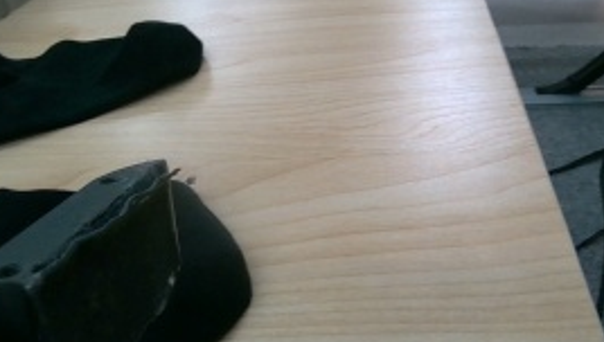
how far the surface at [158, 268] from the surface at [278, 271]
~0.091 meters.
Please tell me the depth of the surface at [21, 176] as seen from the camera.
~0.245 meters.
Of the surface at [278, 271] and the surface at [492, 136], which has the smaller depth?
The surface at [278, 271].
Between the surface at [73, 329] and the surface at [158, 329], what's the distance?
~0.093 meters.
